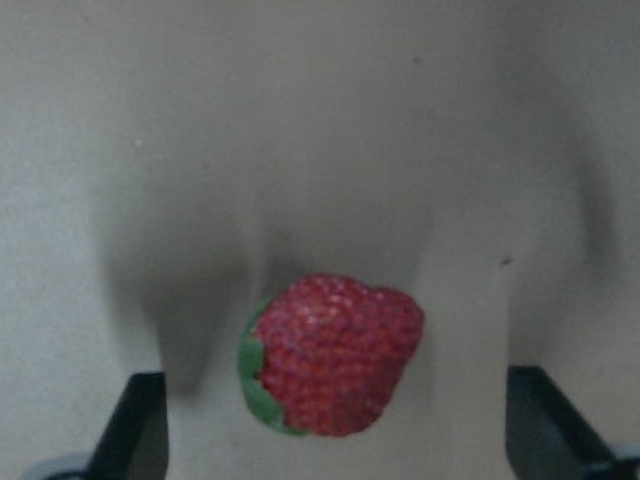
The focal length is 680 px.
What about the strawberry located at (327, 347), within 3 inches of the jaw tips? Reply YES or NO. YES.
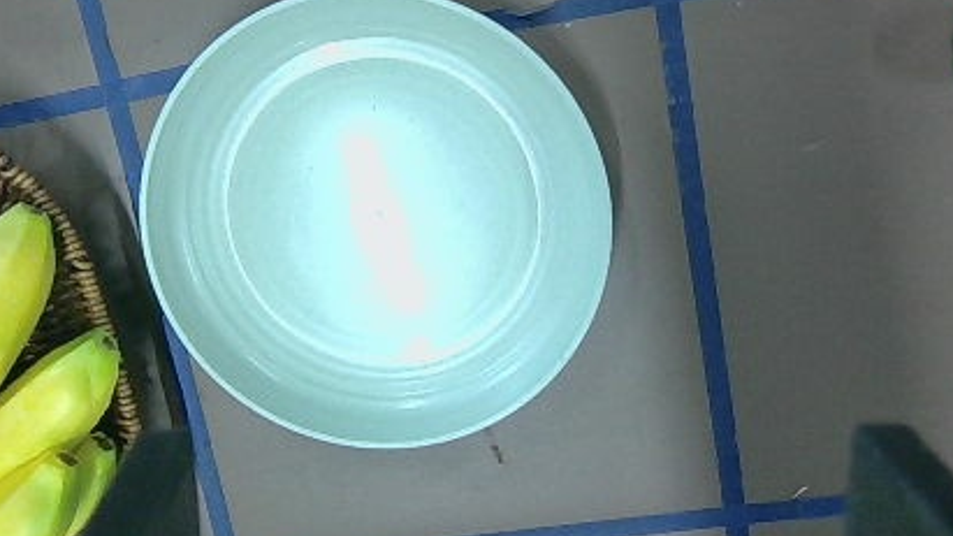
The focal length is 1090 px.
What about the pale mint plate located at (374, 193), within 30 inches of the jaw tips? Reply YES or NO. YES.
